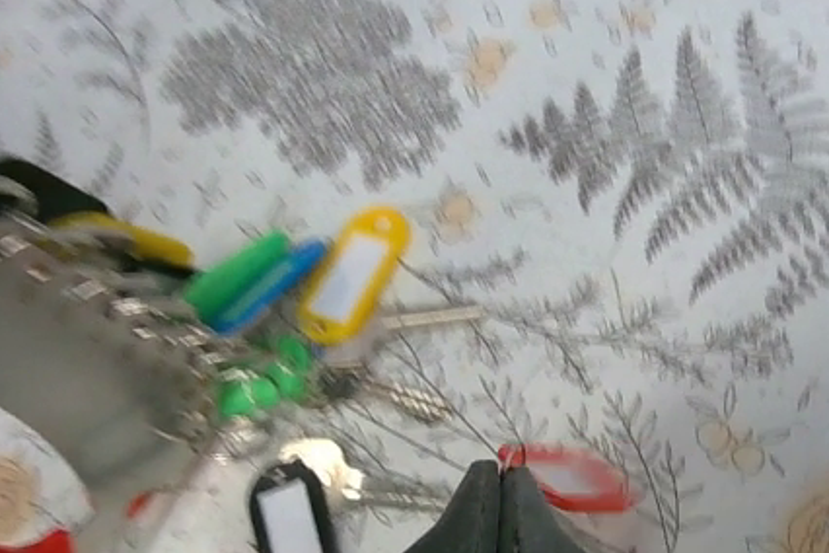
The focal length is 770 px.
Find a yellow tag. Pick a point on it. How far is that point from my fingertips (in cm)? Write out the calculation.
Where the fingertips would meet: pixel (501, 485), depth: about 14.9 cm
Yellow tag: pixel (345, 289), depth: about 23.3 cm
Forward = object depth - fingertip depth = 23.3 - 14.9 = 8.4 cm
Right of the fingertips: about -4.8 cm
Down from the fingertips: about -4.9 cm
Distance = sqrt(forward^2 + right^2 + down^2) = sqrt(8.4^2 + (-4.8)^2 + (-4.9)^2) = 10.8 cm
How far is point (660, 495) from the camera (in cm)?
19.8
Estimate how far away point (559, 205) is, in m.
0.233
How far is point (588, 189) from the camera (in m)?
0.233
